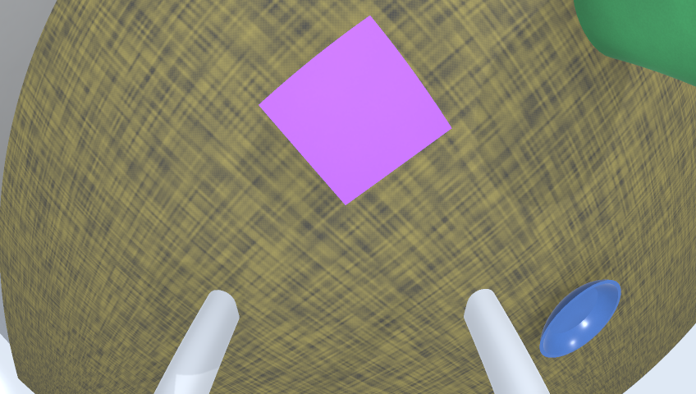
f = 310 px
Input: Going by depth from the camera, is the bowl near (579, 318) the nearer one relative to the spot at pixel (606, 98)? Return a boolean.
Output: False
Input: The block near (356, 111) — depth?
Output: 8.3 centimeters or so.
Input: If I'm looking through this camera, how far away is the spot at pixel (235, 246)?
Output: It's 14.6 centimeters away.
Input: quick check: the spot at pixel (306, 245) or the spot at pixel (213, 60) closer to cam?
Output: Pretty sure it's the spot at pixel (213, 60).
Input: Which sits further from the lens, the spot at pixel (29, 195) or the spot at pixel (67, 375)?
Output: The spot at pixel (67, 375) is the farther one.
Input: Estimate how far from the lens the spot at pixel (524, 327) is.
Output: 17.8 centimeters from the camera.
